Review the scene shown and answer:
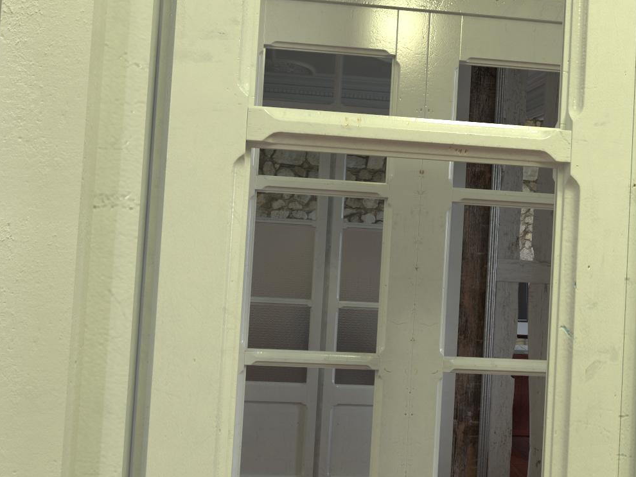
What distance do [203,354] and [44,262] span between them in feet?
0.56

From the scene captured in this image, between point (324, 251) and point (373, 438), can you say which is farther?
point (324, 251)

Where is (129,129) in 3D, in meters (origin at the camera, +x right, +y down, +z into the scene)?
(-0.19, -0.11, 0.55)

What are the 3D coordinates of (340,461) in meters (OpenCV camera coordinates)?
(0.12, 1.16, 3.01)

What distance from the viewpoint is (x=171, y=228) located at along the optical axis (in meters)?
0.56

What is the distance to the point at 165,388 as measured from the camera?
564 millimetres

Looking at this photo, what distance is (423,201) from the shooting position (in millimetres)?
1453

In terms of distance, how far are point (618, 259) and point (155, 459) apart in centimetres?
51

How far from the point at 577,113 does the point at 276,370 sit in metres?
2.55

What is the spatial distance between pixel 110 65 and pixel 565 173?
0.48 m

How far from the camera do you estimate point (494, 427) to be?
121 inches

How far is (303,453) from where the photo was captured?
299 cm

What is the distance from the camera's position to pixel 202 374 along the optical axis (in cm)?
57

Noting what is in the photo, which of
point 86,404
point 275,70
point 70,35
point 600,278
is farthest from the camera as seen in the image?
point 275,70

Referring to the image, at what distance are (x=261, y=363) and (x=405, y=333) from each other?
14.7 inches

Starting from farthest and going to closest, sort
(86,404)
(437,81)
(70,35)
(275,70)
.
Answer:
(275,70)
(437,81)
(86,404)
(70,35)

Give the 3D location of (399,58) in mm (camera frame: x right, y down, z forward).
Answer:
(208, -461, 1438)

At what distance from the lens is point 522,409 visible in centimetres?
443

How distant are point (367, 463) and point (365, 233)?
47.1 inches

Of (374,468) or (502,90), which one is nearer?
(374,468)

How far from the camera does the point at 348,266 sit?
2980 millimetres

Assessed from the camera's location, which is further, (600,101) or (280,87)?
(280,87)

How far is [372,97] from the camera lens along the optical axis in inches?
117
